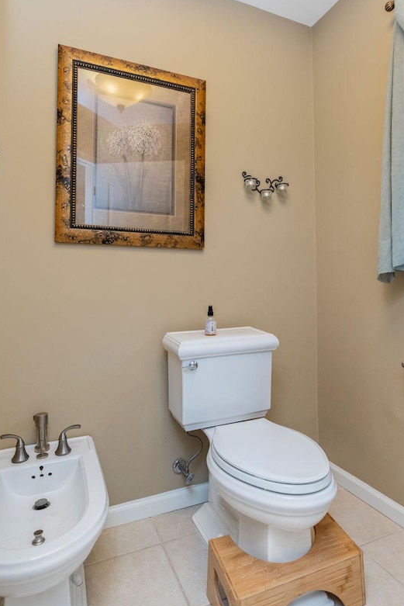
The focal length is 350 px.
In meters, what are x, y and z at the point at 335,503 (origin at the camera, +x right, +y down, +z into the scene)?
(0.65, 0.99, 1.63)

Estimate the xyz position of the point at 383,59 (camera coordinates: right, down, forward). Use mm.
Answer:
(796, -1059, 1607)

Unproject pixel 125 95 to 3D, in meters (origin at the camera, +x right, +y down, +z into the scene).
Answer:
(-0.33, -0.89, 1.59)

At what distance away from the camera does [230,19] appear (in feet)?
6.06

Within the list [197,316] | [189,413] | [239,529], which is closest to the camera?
[239,529]

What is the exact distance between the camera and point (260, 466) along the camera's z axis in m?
1.07

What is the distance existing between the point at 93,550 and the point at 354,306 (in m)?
1.62

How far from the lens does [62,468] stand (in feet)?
4.18

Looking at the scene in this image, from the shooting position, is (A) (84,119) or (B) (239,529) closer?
(B) (239,529)

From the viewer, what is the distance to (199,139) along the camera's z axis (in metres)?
1.71

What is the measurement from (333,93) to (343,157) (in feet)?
1.17

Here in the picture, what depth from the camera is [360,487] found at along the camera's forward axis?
1.66 m

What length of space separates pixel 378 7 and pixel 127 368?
6.41 ft

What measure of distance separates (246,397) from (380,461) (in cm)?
73

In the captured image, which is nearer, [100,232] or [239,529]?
[239,529]

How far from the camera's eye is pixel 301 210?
1971 millimetres

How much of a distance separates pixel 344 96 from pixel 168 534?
2242 millimetres

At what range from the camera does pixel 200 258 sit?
1.72 m

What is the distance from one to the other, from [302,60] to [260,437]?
2.00 m

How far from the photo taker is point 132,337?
1.59m

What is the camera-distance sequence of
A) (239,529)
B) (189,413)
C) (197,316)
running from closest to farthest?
(239,529) < (189,413) < (197,316)

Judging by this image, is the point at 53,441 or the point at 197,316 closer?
the point at 53,441

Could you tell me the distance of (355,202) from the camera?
1743 mm
